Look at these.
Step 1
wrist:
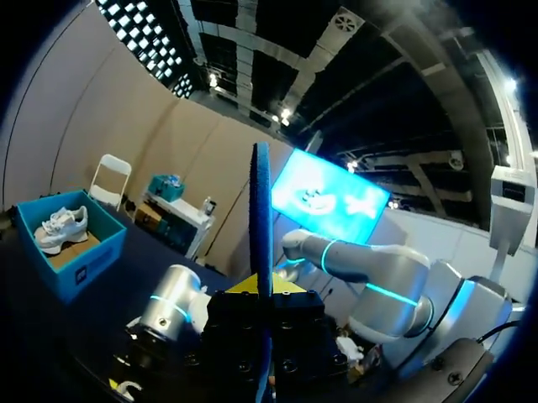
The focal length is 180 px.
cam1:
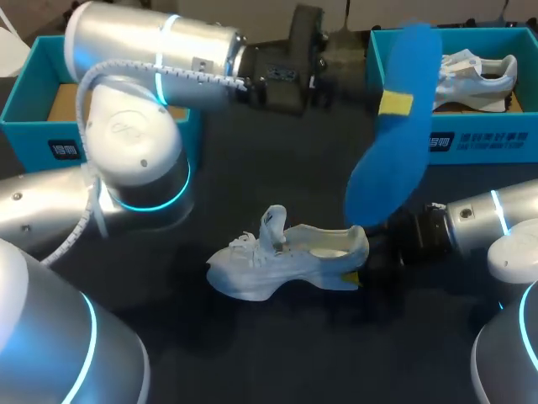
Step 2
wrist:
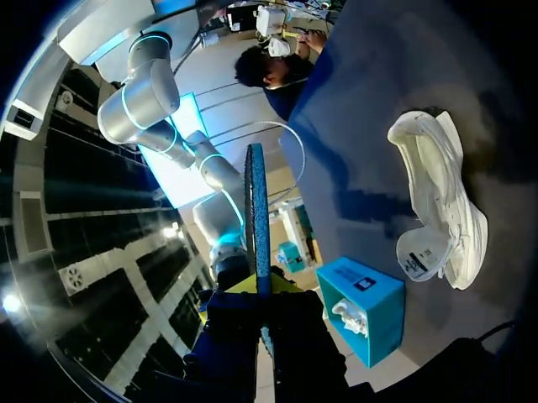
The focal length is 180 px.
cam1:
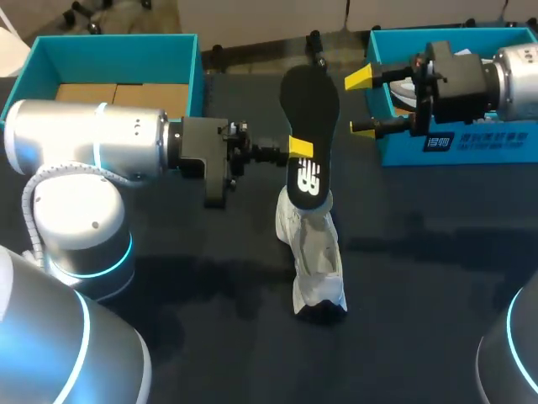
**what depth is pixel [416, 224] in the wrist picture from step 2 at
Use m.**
0.28 m, roughly.

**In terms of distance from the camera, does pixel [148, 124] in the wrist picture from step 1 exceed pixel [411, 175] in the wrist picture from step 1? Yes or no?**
No

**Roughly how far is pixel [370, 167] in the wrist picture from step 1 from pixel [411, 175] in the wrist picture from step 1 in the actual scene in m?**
1.74 m or so.

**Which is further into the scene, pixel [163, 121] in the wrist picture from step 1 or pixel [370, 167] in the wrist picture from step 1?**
Pixel [370, 167] in the wrist picture from step 1 is further away.

